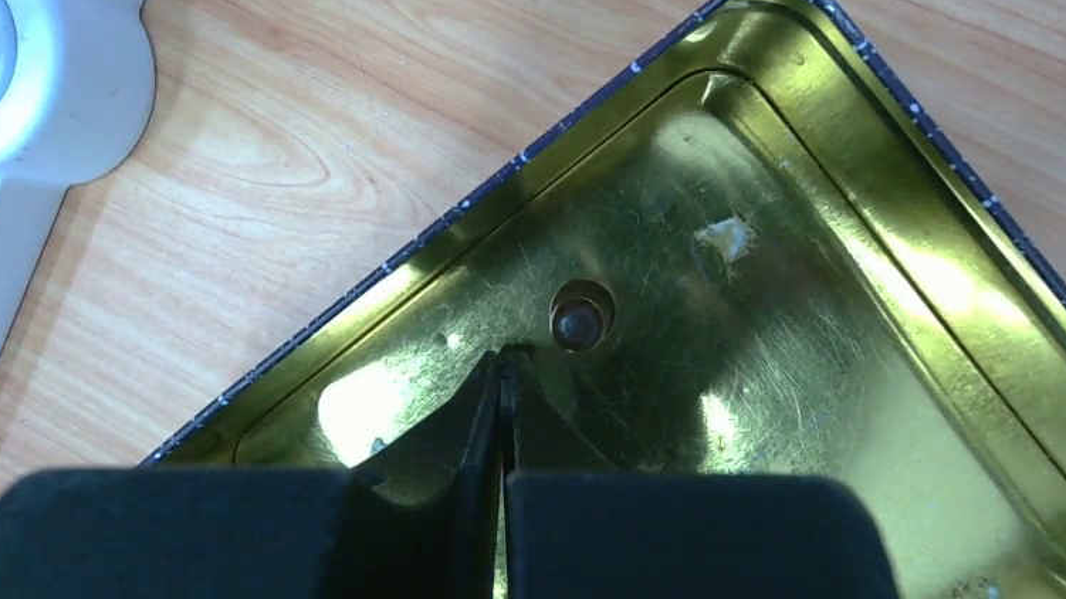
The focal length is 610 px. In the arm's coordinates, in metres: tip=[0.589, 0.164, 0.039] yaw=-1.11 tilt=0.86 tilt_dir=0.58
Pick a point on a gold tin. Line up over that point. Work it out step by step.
Gold tin: at (846, 341)
Spot straight below the gripper: (511, 364)
Offset right in the image ≈ 0.082 m
Offset up in the image ≈ 0.007 m
Image right, in the arm's axes = (cos(yaw), sin(yaw)) = (cos(-1.11), sin(-1.11)) = (0.445, -0.896)
Image up, in the arm's axes = (-sin(yaw), cos(yaw)) = (0.896, 0.445)
Move = offset right * image right + offset up * image up = 0.082 * (0.445, -0.896) + 0.007 * (0.896, 0.445) = (0.043, -0.070) m
Goal = tip + move = (0.589, 0.164) + (0.043, -0.070) = (0.632, 0.094) m
Distance to move = sqrt(0.043^2 + (-0.070)^2) = 0.082 m
Lined up before moving (within 0.02 m)? 0.082 >= 0.02, so no
